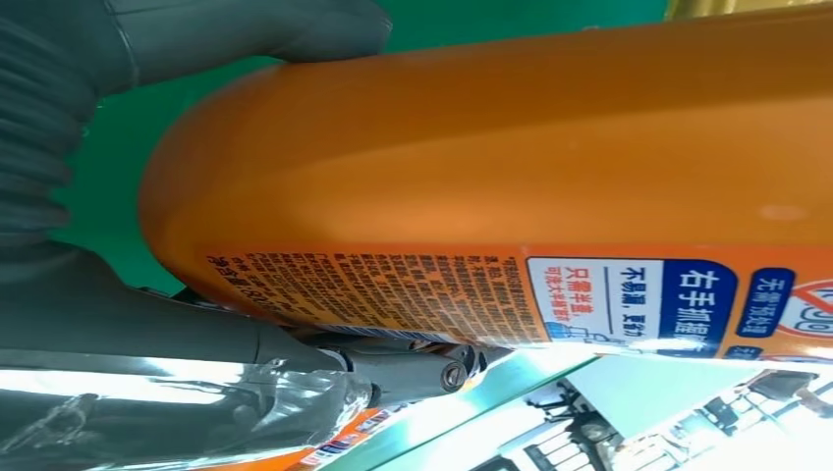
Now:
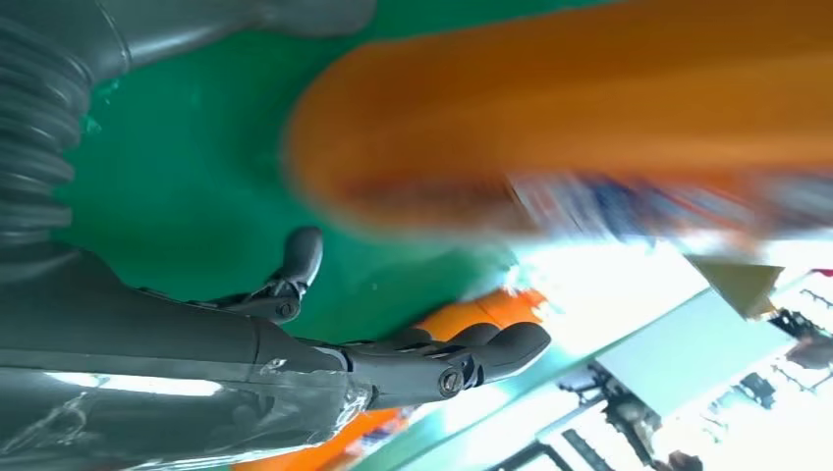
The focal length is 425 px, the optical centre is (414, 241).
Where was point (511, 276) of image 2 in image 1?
hidden
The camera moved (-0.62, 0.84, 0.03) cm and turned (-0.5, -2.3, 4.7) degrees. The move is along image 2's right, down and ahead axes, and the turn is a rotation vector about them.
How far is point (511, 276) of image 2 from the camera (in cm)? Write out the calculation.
Match in image 1: hidden, so can't triangulate
Depth ≈ 45.5 cm
